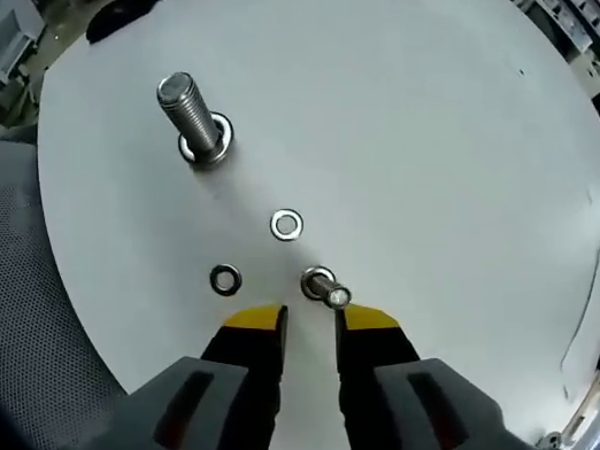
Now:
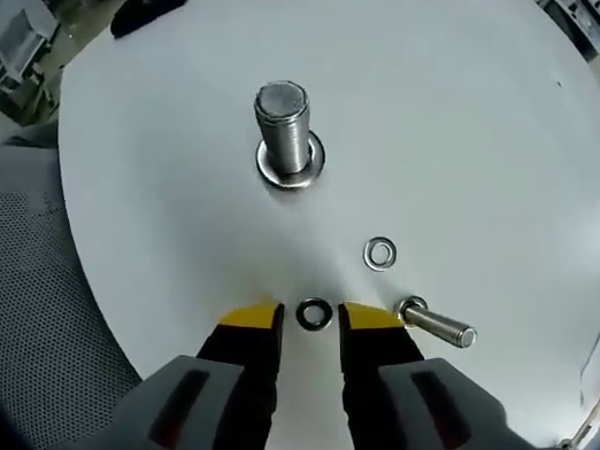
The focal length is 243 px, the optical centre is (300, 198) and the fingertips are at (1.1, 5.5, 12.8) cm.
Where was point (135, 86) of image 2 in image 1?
[103, 86]
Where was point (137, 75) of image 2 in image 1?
[106, 76]
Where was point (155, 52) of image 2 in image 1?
[123, 55]
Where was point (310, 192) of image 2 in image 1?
[225, 168]
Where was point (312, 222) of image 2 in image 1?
[226, 195]
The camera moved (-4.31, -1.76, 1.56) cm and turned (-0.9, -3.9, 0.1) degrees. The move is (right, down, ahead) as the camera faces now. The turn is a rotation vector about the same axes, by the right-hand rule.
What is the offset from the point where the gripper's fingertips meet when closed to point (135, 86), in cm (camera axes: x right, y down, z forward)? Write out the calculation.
In image 1: (103, 86)
Lens distortion: too large to triangulate
Estimated depth ≈ 16.5 cm
Right of the camera ≈ -15.1 cm
Down from the camera ≈ -10.2 cm
From the fingertips = (right, down, depth) − fingertips = (-15.1, -10.2, 16.5) − (1.1, 5.5, 12.8) = (-16.2, -15.7, 3.7) cm
Is that point where the fingertips would close? no
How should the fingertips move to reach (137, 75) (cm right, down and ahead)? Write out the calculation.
In image 1: (106, 76)
Lens distortion: too large to triangulate
Estimated depth ≈ 16.8 cm
Right of the camera ≈ -15.4 cm
Down from the camera ≈ -11.7 cm
From the fingertips = (right, down, depth) − fingertips = (-15.4, -11.7, 16.8) − (1.1, 5.5, 12.8) = (-16.5, -17.2, 4.0) cm
Is that point where the fingertips would close? no
